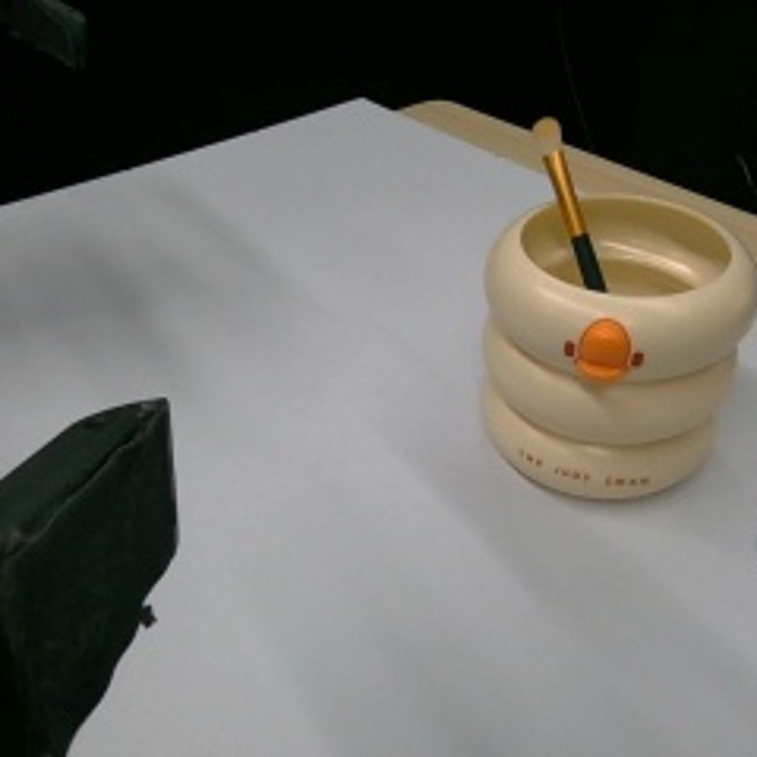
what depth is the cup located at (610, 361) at approx. 23.1 cm
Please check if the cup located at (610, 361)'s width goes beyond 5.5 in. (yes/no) no
